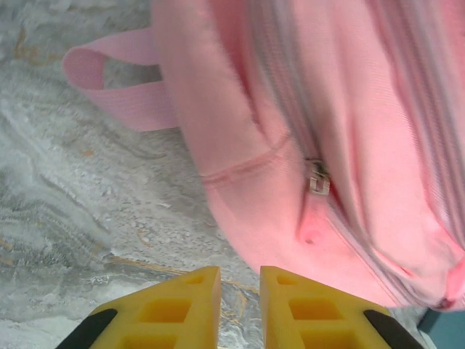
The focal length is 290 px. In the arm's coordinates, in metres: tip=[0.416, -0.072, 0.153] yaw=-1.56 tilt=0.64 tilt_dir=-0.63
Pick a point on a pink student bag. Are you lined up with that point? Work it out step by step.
Pink student bag: at (362, 198)
Where the gripper would land if lowered straight down: (166, 230)
Offset right in the picture ≈ 0.075 m
Offset up in the picture ≈ 0.026 m
Picture right, in the arm's axes = (cos(yaw), sin(yaw)) = (cos(-1.56), sin(-1.56)) = (0.011, -1.000)
Picture up, in the arm's axes = (-sin(yaw), cos(yaw)) = (1.000, 0.011)
Move = offset right × picture right + offset up × picture up = 0.075 × (0.011, -1.000) + 0.026 × (1.000, 0.011) = (0.027, -0.075) m
Goal = tip + move = (0.416, -0.072) + (0.027, -0.075) = (0.443, -0.147) m
Length of the move = √(0.027² + (-0.075)²) = 0.080 m
Lined up (within 0.02 m)? 0.080 ≥ 0.02, so no
